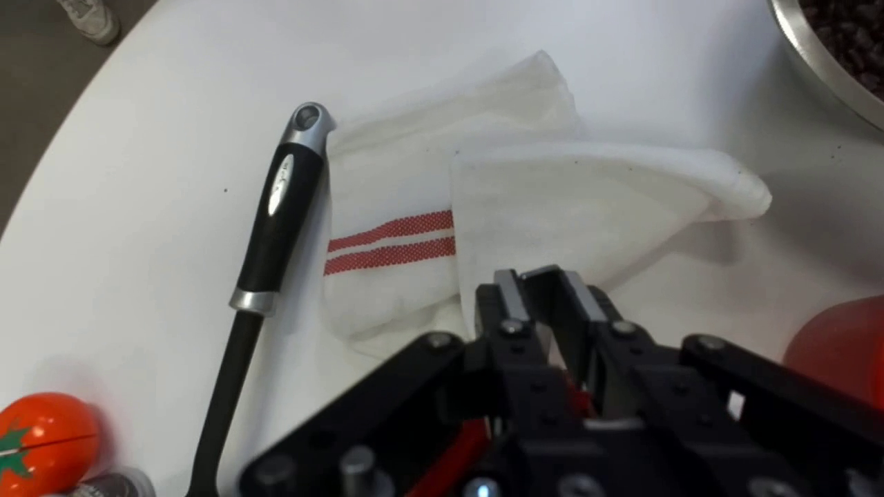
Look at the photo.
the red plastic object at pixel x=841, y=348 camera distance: 19.1 centimeters.
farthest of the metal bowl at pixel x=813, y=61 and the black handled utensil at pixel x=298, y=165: The black handled utensil.
